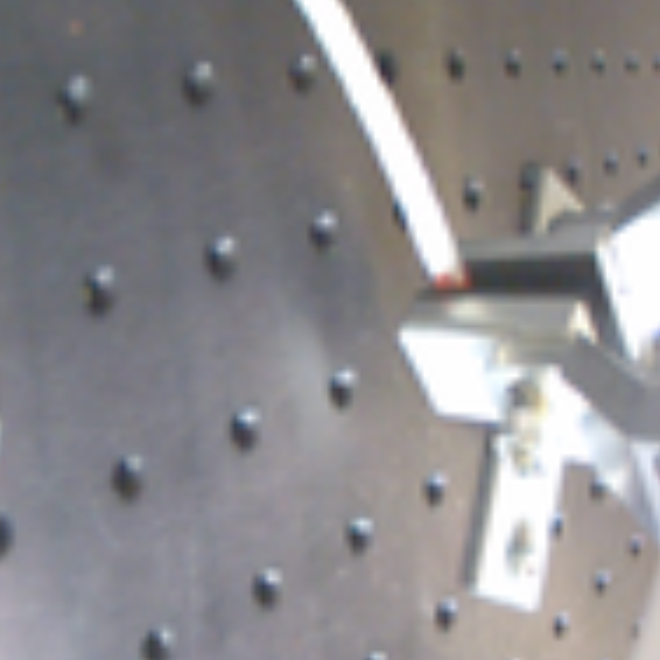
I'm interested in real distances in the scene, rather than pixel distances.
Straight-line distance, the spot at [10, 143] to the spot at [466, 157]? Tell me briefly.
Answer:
Looks like 4.3 in.
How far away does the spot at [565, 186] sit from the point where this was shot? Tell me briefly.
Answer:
Close to 8.2 in.
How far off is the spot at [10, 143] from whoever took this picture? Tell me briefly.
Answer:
Approximately 4.2 in.
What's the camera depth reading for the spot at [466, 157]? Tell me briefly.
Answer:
The spot at [466, 157] sits about 7.0 in away.
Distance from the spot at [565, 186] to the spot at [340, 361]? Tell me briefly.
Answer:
They're about 3.8 in apart.
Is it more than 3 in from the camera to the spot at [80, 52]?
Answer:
Yep.
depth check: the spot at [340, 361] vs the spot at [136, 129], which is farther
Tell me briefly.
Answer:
The spot at [340, 361] is more distant.
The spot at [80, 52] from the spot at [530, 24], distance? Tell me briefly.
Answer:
Roughly 5.2 in.
